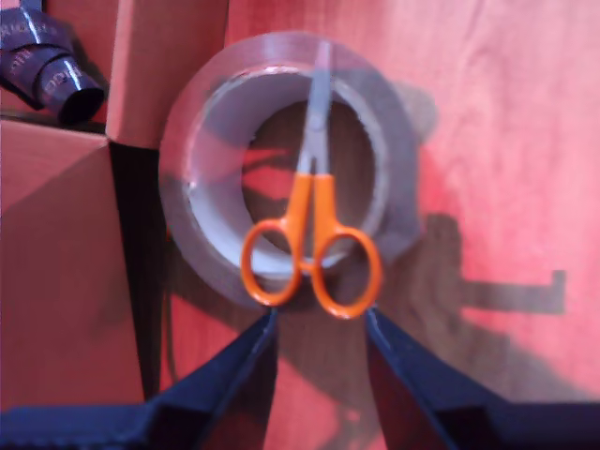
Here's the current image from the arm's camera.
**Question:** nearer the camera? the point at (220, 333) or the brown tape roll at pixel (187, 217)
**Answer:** brown tape roll at pixel (187, 217)

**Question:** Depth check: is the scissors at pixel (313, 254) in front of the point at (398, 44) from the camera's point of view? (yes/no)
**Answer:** Yes.

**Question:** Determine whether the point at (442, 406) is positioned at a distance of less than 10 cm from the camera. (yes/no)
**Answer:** Yes.

